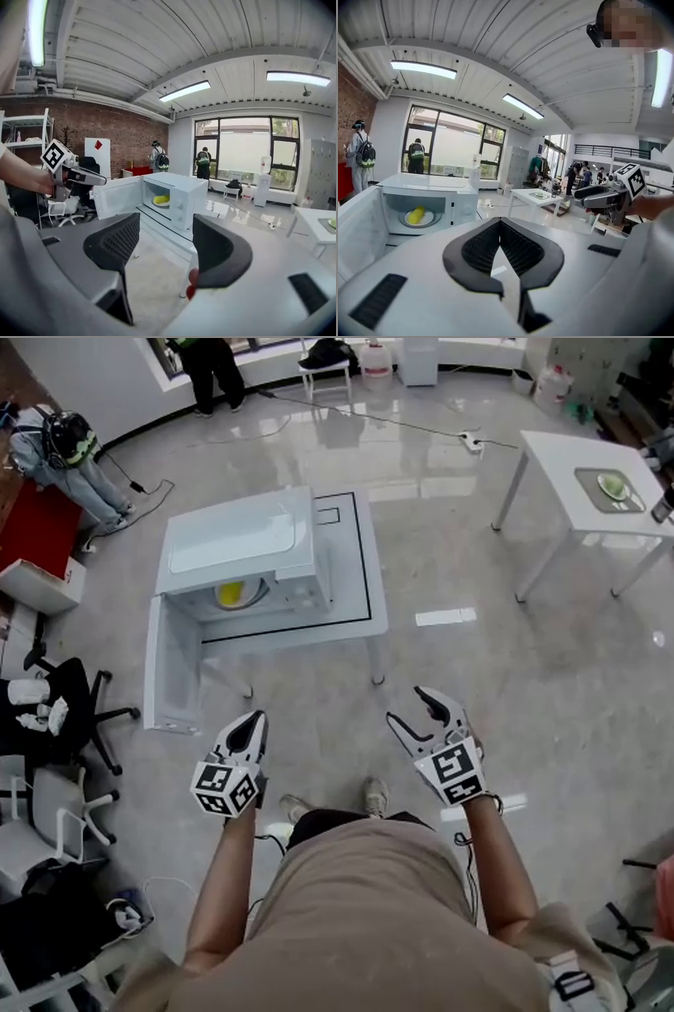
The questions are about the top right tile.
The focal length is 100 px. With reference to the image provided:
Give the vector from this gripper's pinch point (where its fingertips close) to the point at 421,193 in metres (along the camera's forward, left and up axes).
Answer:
(0.211, 0.344, -0.049)

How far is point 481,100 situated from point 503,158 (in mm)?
2248

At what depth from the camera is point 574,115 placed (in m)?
2.452

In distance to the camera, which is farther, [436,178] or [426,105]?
[426,105]

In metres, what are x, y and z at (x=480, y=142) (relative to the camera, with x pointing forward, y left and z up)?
(3.675, 0.992, 1.007)

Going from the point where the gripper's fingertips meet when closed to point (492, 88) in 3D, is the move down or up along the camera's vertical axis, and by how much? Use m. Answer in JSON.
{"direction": "up", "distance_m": 1.990}

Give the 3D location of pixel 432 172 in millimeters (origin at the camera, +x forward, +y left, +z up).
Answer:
(2872, 2481, -139)

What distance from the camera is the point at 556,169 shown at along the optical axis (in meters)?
6.162

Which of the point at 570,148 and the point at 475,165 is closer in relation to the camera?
the point at 475,165

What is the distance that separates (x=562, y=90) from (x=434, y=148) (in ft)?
12.763

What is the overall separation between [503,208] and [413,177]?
2.555 meters

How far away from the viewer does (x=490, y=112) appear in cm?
327.4

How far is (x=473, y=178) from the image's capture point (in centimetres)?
308.9

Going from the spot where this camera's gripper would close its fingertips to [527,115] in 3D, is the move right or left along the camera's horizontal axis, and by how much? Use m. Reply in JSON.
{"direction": "right", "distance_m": 0.756}

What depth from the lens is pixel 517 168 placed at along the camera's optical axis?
3958 mm

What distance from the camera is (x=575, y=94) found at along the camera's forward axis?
1.633 metres

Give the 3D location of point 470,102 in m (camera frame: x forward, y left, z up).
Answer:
(2.705, 1.107, 2.116)

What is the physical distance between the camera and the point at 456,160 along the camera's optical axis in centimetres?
330.5

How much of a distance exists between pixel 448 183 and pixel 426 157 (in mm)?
3179

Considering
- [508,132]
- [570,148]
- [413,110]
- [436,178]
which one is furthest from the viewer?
[570,148]

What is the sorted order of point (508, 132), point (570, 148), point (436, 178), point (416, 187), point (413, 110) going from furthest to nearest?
point (570, 148) → point (508, 132) → point (413, 110) → point (436, 178) → point (416, 187)

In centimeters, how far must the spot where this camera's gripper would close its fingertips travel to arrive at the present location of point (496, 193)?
374.8

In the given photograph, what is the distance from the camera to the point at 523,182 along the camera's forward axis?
4315mm

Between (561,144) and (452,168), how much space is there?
636.1 cm

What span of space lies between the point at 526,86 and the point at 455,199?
2.301 meters

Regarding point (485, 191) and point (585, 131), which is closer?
point (585, 131)

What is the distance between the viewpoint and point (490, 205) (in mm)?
2683
